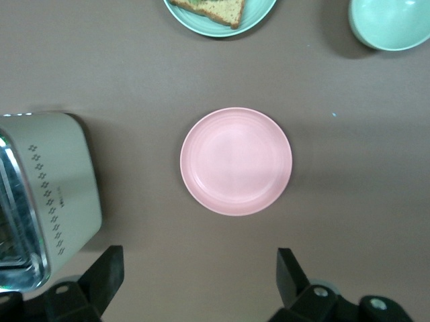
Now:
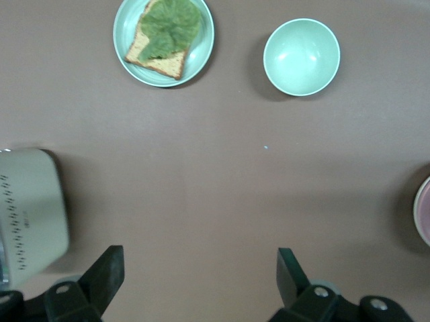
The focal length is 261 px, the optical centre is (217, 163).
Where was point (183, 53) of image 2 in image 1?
out of view
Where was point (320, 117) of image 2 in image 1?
[403, 79]
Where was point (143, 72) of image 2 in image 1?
[190, 18]
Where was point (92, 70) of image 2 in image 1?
[125, 14]
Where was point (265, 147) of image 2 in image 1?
[333, 114]
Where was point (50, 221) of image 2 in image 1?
[83, 198]
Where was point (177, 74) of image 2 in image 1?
[236, 21]
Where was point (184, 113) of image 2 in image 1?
[239, 71]
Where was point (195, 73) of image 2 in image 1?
[258, 20]
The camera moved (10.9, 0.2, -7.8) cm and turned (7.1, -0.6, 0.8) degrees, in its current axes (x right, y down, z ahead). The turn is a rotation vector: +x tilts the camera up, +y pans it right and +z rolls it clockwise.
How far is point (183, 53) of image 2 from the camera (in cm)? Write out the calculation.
Same point in image 1: out of view, so can't triangulate
Depth ≈ 50.3 cm
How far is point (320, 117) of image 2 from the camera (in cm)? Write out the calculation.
Same point in image 1: (403, 79)
Lens distortion: small
Corrected for the turn = (403, 79) rotated by (-7.1, 0.6, -0.8) degrees = (400, 111)
Parallax in x = 400 - 320 = 80 px
Pixels from centre = 400 - 217 = 183 px
Depth = (focal length · move right - pixels from centre · move ahead) / parallax = (261 · 10.9 - 183 · (-7.8)) / 80 = (2844.9 - (-1427.4)) / 80 = 4272.3 / 80 = 53.4 cm
